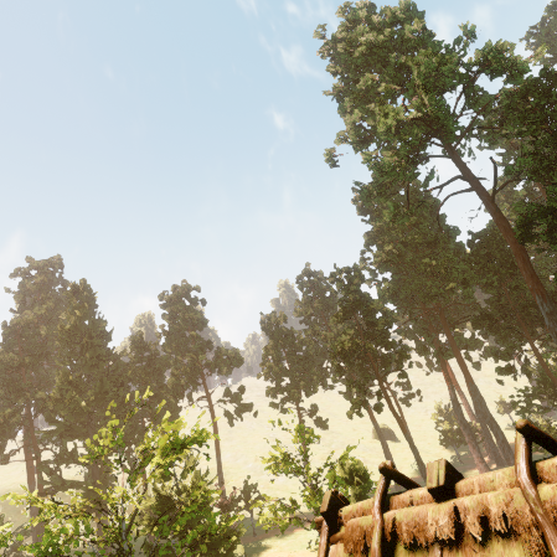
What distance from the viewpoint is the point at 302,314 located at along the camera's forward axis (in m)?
58.6

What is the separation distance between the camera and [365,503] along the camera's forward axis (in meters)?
5.81

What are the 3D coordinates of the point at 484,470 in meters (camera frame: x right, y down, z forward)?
(20.79, 19.33, 42.64)

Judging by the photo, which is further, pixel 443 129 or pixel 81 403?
pixel 81 403

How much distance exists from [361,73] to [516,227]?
27.0 metres

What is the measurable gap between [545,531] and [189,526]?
3038 centimetres

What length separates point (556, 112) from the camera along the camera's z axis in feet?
103

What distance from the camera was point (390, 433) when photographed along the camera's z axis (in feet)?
245

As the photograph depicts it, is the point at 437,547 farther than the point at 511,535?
Yes

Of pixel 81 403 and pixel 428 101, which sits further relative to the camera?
pixel 81 403

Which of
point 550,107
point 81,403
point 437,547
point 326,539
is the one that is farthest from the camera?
point 81,403

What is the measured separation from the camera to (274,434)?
80863mm

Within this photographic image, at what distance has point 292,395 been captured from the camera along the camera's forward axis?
158 ft

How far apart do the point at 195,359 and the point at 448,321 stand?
31574 mm

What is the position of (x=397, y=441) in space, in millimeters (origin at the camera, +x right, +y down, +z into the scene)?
(21358, 29101, 74984)

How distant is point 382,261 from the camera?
47005 millimetres

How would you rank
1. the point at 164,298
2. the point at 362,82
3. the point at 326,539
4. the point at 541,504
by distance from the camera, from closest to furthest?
the point at 541,504
the point at 326,539
the point at 362,82
the point at 164,298

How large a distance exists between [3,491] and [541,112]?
9445 cm

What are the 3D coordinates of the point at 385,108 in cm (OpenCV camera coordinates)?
(958, -1548, 3544)

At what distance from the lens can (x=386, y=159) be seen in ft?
112

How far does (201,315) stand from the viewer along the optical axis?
2021 inches

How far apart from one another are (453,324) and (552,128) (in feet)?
75.1

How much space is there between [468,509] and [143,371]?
4966 centimetres
